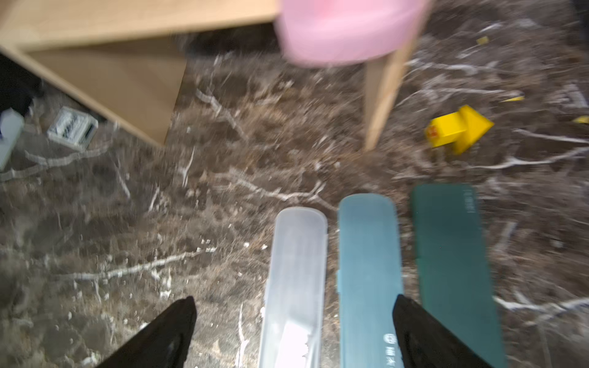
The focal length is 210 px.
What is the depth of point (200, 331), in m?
0.292
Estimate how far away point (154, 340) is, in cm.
6.8
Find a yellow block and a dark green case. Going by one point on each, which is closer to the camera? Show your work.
Yellow block: pixel (444, 129), depth ~ 28.0 cm
Dark green case: pixel (452, 267), depth ~ 24.0 cm
Depths: 24.0 < 28.0
Answer: dark green case
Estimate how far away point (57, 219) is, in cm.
39.6
